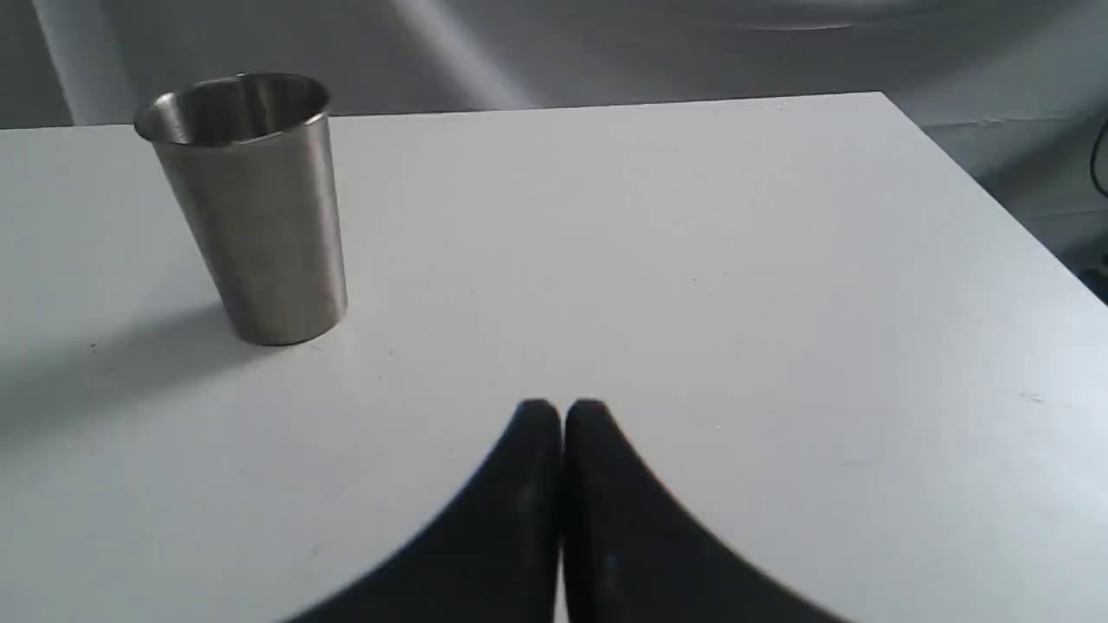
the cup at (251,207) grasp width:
7.3 cm.
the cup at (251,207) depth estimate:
35.8 cm.
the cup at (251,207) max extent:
14.1 cm.
